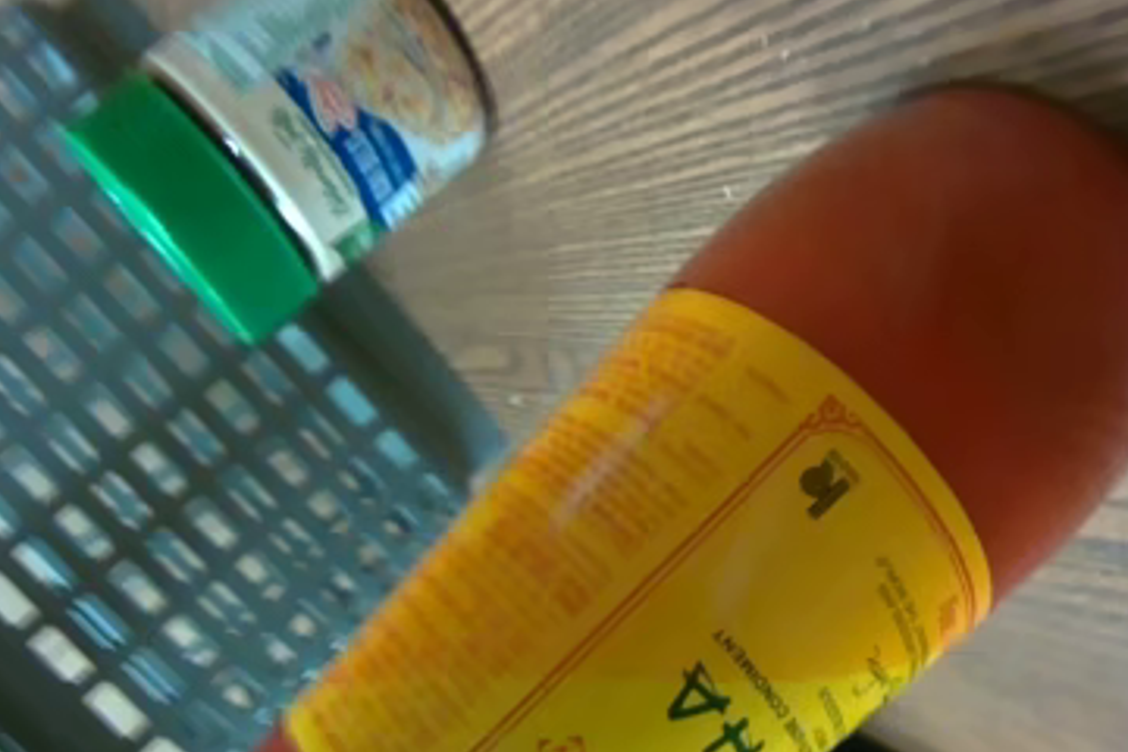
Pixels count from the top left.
* **camera range to the grey bin (cm):** 48.7
* **camera range to the green-lidded jar at (292, 120) (cm):** 22.6
* **camera range to the bottle at (856, 421) (cm):** 10.7
* **camera range to the green cap at (161, 164) (cm):** 21.9
* **the green cap at (161, 164) width estimate (cm):** 2.5
